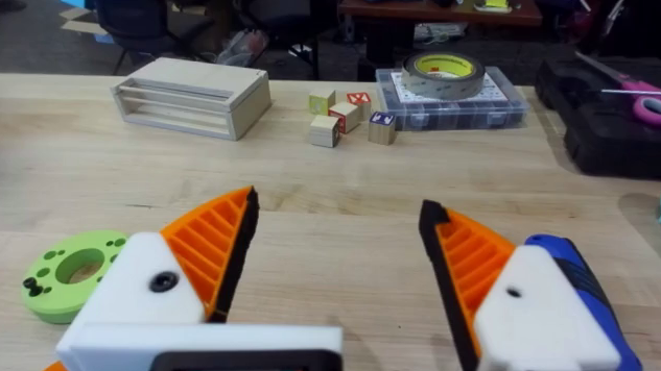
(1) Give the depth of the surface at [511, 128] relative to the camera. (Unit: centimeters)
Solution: 52.3
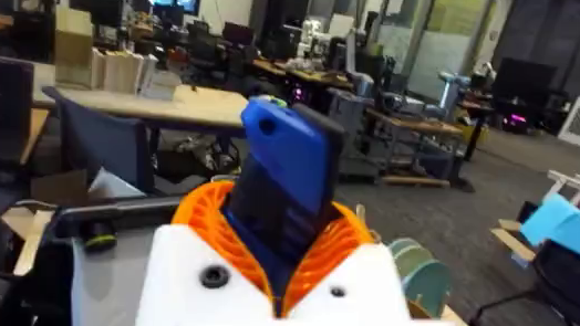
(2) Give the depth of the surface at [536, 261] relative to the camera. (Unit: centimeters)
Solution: 203.2
